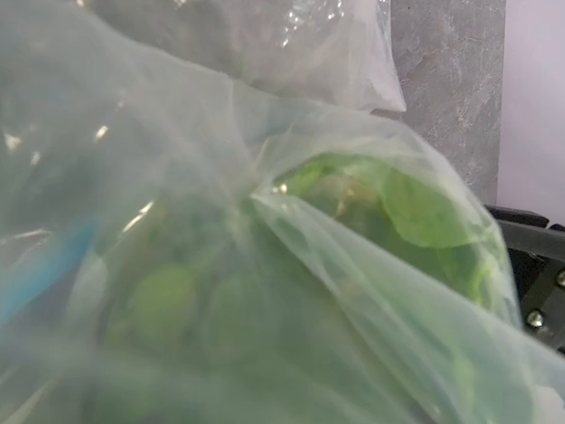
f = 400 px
The spot at pixel (559,53) — depth? Roughly is fine. Reply in plain English.
=> Looks like 49 centimeters.
Depth estimate for the spot at pixel (403,397), please. Roughly is fine. Reply in plain English.
=> Somewhere near 11 centimeters.
The spot at pixel (399,65) and the spot at pixel (493,32): which of them is farther from the lens? Reply in plain English.
=> The spot at pixel (493,32), I'd say.
Going by depth from the camera, is the spot at pixel (471,61) the nearer one relative to the spot at pixel (559,257)?
=> no
